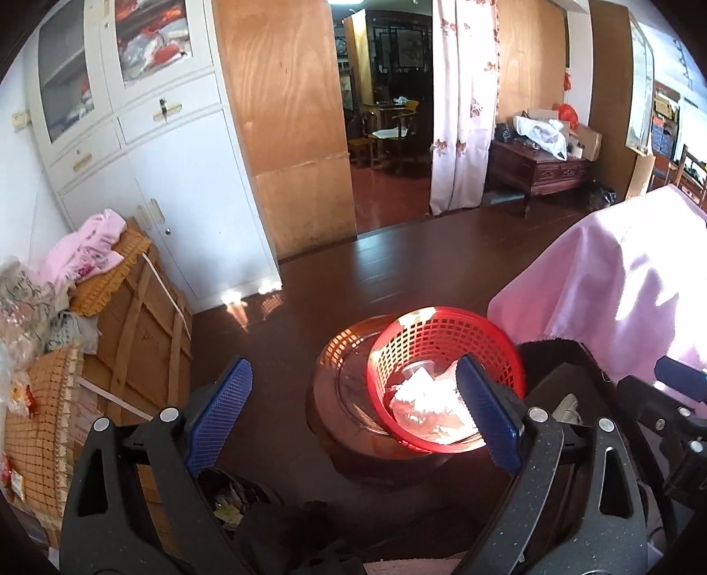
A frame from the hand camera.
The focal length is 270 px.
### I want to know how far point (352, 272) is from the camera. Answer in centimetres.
I'd say 136.0 cm.

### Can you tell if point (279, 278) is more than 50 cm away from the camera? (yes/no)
Yes

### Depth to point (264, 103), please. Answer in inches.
I'd say 40.3 in.

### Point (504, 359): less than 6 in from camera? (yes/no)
No

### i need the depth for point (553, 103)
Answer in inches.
Roughly 58.2 in from the viewpoint.

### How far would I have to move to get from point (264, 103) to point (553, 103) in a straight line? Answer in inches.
Best guess: 90.9 in.

